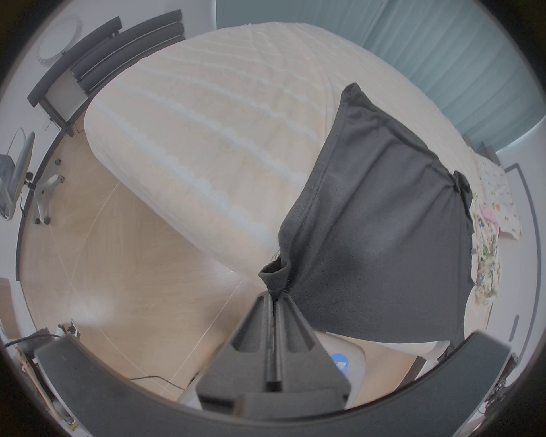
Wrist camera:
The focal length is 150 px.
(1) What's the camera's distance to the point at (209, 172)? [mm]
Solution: 163
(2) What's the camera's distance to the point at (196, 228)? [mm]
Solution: 164
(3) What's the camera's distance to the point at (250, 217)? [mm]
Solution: 157
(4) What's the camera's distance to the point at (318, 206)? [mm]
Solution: 149
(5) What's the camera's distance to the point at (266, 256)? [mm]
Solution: 152
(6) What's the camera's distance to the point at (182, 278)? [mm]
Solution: 520
